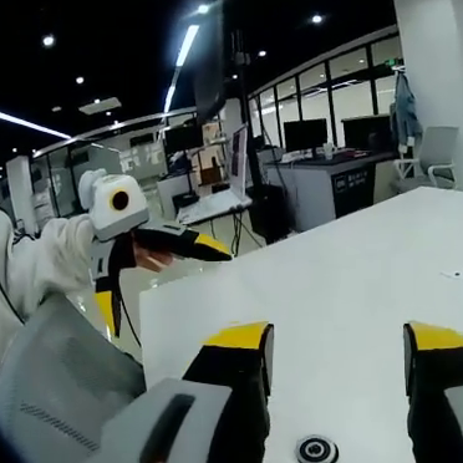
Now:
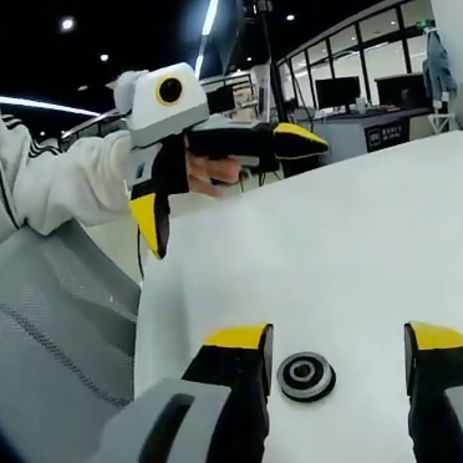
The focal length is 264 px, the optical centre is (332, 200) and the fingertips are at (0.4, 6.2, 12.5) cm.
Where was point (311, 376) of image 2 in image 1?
[322, 453]
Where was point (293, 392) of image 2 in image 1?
out of view
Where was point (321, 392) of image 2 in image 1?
out of view
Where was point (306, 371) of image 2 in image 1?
[317, 449]
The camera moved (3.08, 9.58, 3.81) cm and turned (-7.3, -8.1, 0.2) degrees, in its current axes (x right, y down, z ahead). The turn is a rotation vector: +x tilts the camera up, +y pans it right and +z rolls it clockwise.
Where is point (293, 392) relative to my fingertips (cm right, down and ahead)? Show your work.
Match in image 1: out of view, so can't triangulate
Estimated depth: about 15.0 cm
Right of the camera: about -2.8 cm
Down from the camera: about 13.6 cm
From the fingertips = (right, down, depth) - fingertips = (-2.8, 13.6, 15.0) - (0.4, 6.2, 12.5) = (-3.2, 7.4, 2.5) cm
Between the fingers? no
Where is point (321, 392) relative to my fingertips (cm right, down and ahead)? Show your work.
Match in image 1: out of view, so can't triangulate
Estimated depth: about 15.5 cm
Right of the camera: about -0.8 cm
Down from the camera: about 14.0 cm
From the fingertips = (right, down, depth) - fingertips = (-0.8, 14.0, 15.5) - (0.4, 6.2, 12.5) = (-1.2, 7.8, 3.0) cm
Between the fingers? no
